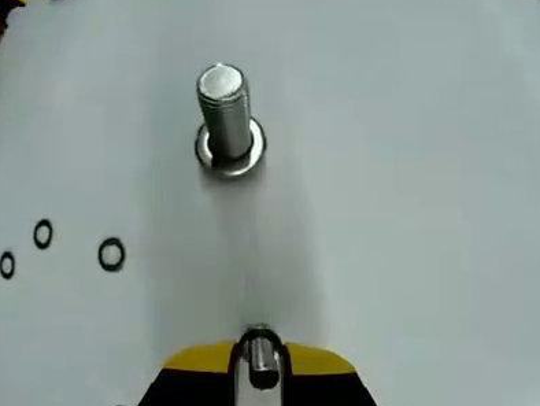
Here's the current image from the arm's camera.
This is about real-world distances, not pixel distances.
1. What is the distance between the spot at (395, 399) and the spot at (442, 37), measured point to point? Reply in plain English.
The distance of the spot at (395, 399) from the spot at (442, 37) is about 28.7 centimetres.
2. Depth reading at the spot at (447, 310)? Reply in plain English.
Along the camera's viewing axis, the spot at (447, 310) is 14.3 centimetres out.
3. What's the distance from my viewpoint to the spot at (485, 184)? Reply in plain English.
The spot at (485, 184) sits 16.6 centimetres from the camera.
